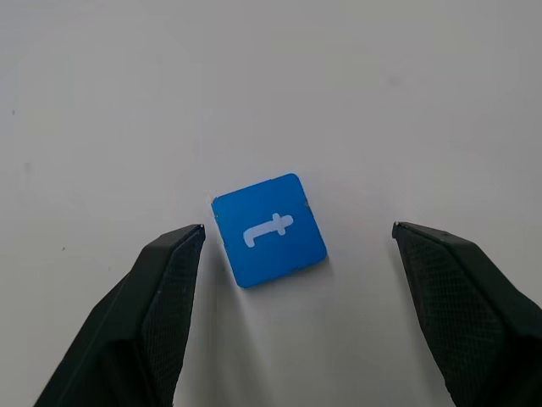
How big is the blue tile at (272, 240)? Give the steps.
Actual size ≈ 2.9 cm
Edge pixels: (254, 185), (284, 275)
Apparent size = √((284 − 254)² + (275 − 185)²) = 95 px
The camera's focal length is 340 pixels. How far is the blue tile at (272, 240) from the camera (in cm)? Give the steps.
Distance = focal length × actual size ÷ apparent size = 340 × 2.9 ÷ 95 = 10.4 cm
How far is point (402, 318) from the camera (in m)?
0.10
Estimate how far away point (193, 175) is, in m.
0.12
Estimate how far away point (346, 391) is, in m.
0.10
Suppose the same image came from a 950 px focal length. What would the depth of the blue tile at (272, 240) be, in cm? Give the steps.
Distance = focal length × actual size ÷ apparent size = 950 × 2.9 ÷ 95 = 29.0 cm
